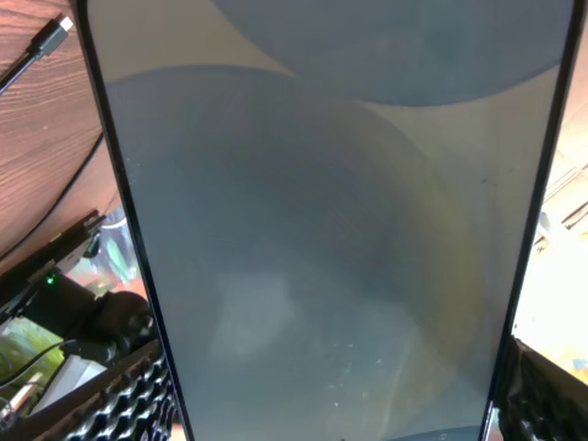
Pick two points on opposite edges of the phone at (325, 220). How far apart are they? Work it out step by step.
Real size ≈ 7.3 cm
Opposite edges: (129, 220), (535, 220)
Apparent size = 535 - 129 = 406 px
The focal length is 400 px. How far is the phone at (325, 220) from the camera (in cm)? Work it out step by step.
Distance from the camera = focal length × real size / apparent size = 400 × 7.3 / 406 = 7.2 cm
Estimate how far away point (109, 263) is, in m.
1.192
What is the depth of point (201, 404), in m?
0.091
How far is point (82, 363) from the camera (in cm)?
48.2
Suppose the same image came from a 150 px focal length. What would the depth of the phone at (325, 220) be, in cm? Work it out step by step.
Distance from the camera = focal length × real size / apparent size = 150 × 7.3 / 406 = 2.7 cm
